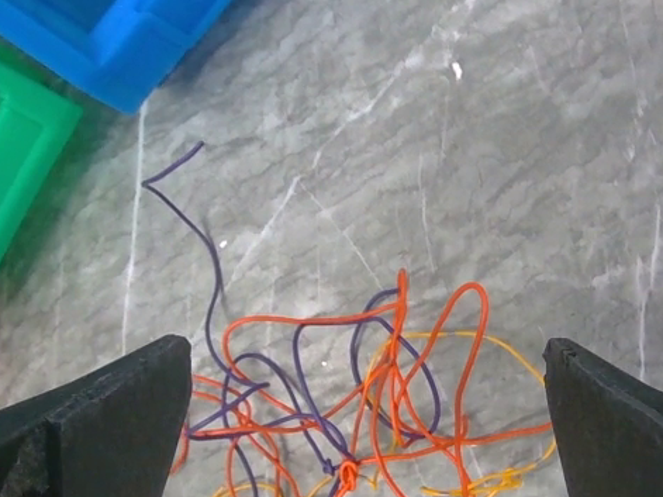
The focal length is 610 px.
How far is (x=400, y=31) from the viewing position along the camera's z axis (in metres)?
0.271

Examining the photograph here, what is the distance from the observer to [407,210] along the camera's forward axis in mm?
259

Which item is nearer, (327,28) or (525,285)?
(525,285)

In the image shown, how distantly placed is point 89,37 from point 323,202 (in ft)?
0.372

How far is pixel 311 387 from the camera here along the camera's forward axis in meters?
0.263

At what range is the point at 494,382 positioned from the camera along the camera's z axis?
0.779ft

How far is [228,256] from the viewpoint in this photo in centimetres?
28.5

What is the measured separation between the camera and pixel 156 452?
5.10 inches

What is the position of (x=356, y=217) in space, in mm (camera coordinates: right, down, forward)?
(12, -13, 267)

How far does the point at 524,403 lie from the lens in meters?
0.233

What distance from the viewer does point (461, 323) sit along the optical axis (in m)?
0.245

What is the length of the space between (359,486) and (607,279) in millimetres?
131

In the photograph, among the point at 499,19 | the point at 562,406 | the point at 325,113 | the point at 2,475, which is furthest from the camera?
the point at 325,113

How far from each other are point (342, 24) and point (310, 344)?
0.145 m

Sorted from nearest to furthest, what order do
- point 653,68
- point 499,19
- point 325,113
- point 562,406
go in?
point 562,406
point 653,68
point 499,19
point 325,113

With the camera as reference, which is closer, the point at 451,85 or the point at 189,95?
the point at 451,85

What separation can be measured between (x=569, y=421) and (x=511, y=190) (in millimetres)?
139

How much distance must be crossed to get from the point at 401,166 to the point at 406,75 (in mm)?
41

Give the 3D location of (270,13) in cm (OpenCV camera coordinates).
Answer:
(-2.8, -11.0, 29.5)

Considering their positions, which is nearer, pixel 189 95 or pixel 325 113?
pixel 325 113

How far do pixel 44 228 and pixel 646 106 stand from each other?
0.288m

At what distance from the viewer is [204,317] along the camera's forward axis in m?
0.285

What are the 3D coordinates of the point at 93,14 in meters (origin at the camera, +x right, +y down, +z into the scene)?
(-0.119, -0.117, 0.323)
